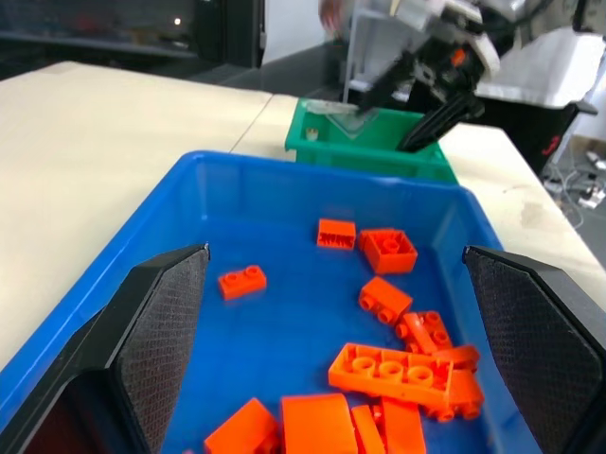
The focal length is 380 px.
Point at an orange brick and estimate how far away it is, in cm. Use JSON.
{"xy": [318, 427], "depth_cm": 16.1}
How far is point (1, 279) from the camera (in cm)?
25.5
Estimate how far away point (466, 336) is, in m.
0.24
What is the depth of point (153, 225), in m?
0.23
